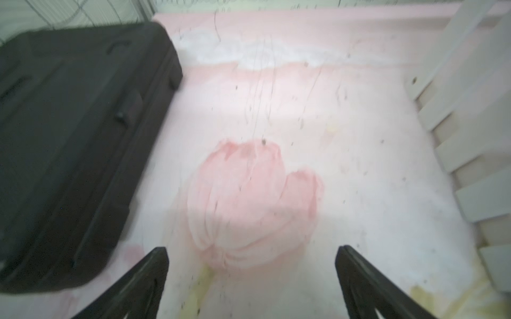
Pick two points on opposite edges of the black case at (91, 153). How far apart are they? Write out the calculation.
Physical span ≈ 22.7 cm
Edges: (91, 28), (91, 278)
Apparent span = 278 − 28 = 250 px
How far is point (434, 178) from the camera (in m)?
0.142
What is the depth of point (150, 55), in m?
0.174
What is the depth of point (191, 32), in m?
0.308
